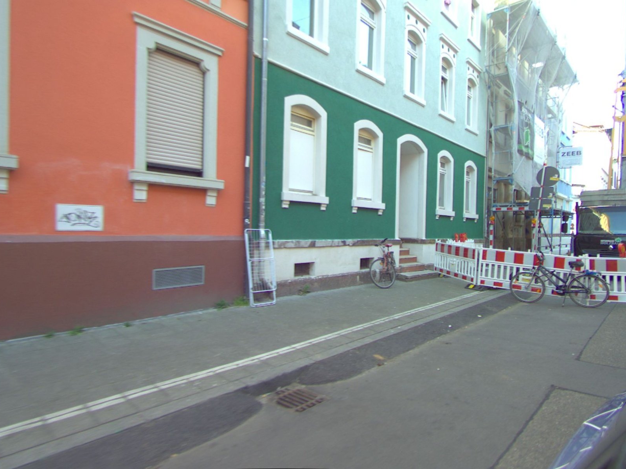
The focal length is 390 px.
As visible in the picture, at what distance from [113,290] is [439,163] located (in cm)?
1073

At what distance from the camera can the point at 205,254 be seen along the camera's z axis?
20.0ft

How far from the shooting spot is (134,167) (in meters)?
5.17

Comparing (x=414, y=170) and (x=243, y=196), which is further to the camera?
(x=414, y=170)

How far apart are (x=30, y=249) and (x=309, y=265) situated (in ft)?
16.9

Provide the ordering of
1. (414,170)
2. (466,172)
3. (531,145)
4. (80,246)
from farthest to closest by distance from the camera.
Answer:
(531,145)
(466,172)
(414,170)
(80,246)

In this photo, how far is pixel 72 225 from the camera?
4700mm

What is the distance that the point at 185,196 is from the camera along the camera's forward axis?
19.4ft

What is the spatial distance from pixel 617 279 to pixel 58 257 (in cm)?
1588

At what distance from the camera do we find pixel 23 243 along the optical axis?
4.21 m

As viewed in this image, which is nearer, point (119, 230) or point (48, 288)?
point (48, 288)

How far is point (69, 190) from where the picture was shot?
15.3 feet

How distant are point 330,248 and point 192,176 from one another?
3793 millimetres

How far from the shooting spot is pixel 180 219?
230 inches

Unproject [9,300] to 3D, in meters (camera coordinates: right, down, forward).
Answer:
(-3.39, 0.71, 4.11)

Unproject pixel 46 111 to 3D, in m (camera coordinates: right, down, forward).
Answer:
(-3.20, -1.42, 4.43)

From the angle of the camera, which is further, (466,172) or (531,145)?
(531,145)

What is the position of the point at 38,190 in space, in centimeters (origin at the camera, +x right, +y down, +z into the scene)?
(-328, -51, 441)

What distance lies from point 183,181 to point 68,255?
1.86 metres

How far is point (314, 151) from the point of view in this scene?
8441 mm

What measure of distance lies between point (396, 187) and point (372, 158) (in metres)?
1.13

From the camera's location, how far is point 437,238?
40.5 ft

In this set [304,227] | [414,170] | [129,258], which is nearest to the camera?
[129,258]
